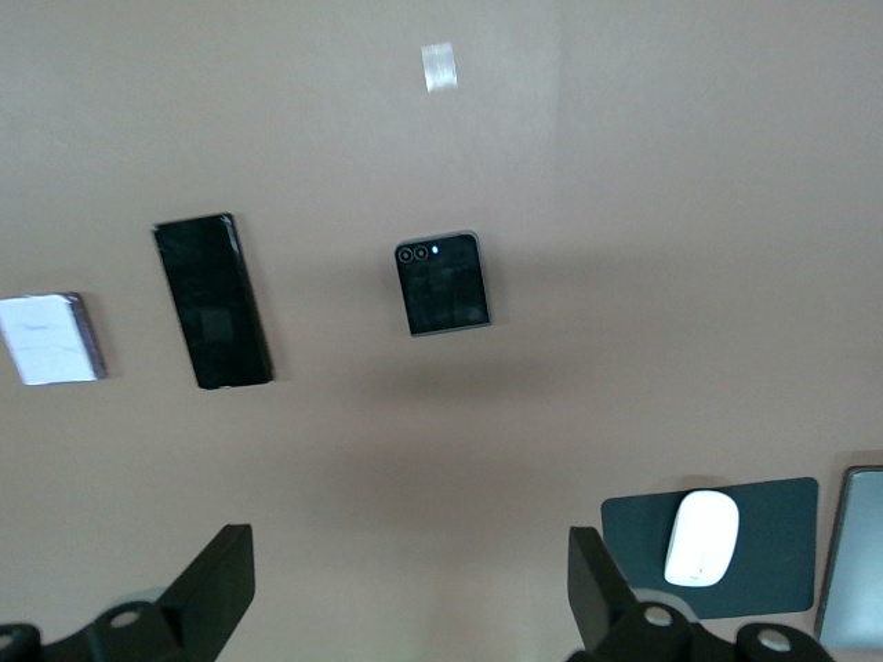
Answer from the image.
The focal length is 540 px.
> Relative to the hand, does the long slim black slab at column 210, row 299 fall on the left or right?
left
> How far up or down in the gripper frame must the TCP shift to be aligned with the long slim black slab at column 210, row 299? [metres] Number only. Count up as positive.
0.068
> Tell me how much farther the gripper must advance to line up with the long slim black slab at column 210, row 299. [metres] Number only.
0.323
